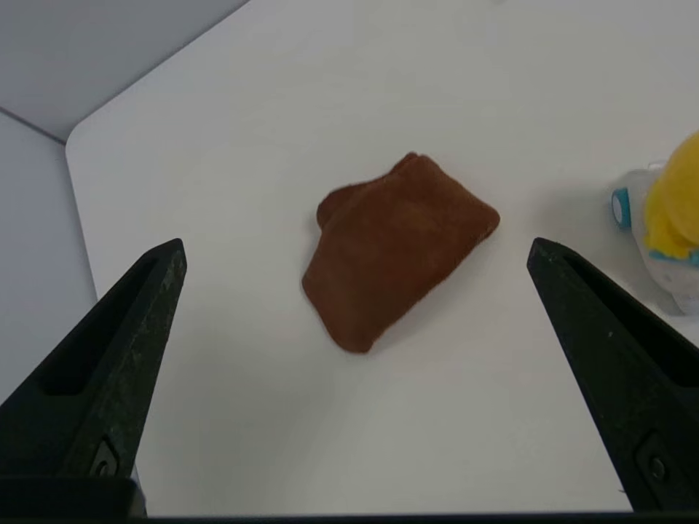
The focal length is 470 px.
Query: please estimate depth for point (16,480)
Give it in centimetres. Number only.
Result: 5.5
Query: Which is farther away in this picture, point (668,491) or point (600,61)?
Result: point (600,61)
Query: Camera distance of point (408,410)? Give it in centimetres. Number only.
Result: 32.9
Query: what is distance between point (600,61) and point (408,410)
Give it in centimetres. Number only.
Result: 28.4
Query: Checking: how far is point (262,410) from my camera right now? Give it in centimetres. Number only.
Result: 36.4
